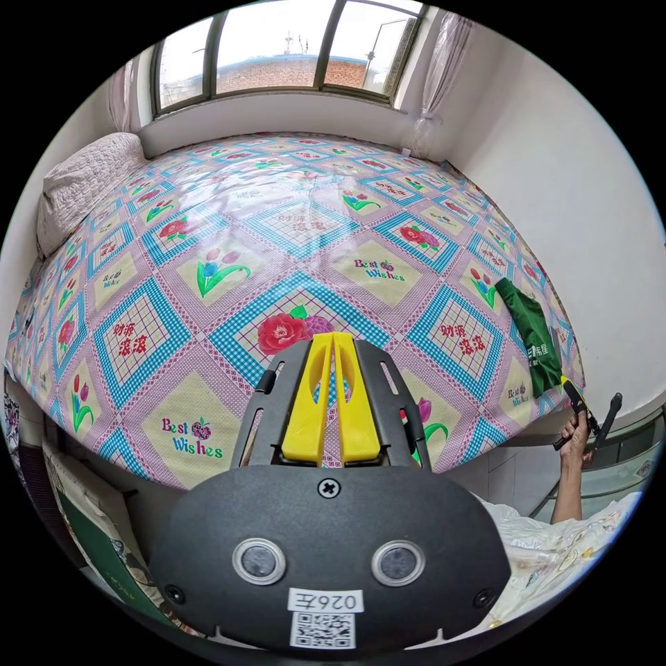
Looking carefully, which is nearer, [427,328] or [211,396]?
[211,396]

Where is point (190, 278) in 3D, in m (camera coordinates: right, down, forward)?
(-0.339, -0.140, 0.366)

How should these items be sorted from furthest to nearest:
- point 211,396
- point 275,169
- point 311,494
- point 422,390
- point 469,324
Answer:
point 275,169, point 469,324, point 422,390, point 211,396, point 311,494

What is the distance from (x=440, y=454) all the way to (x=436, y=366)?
0.594ft

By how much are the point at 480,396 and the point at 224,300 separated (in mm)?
609

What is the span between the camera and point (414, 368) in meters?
0.369

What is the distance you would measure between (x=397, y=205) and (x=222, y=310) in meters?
0.718

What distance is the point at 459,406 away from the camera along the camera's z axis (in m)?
0.355

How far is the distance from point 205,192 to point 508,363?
1.191 metres

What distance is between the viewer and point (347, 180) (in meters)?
0.664

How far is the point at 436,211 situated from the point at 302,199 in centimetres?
58.6

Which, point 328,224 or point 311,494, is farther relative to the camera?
point 328,224

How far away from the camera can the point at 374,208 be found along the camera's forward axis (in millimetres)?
592

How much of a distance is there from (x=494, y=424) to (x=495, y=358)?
176 mm

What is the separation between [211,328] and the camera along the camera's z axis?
1.083 feet

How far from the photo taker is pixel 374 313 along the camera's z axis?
402 millimetres

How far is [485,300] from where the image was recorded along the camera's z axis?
501 millimetres

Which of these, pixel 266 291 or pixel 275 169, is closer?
pixel 266 291

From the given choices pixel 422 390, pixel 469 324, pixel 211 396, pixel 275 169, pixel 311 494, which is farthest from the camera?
pixel 275 169

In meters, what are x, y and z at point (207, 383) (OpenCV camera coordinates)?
(-0.225, 0.079, 0.291)

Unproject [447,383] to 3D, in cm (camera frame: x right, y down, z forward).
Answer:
(23.7, 9.6, 36.8)

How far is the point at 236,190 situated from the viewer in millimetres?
536

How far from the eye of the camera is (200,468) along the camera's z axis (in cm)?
23.5
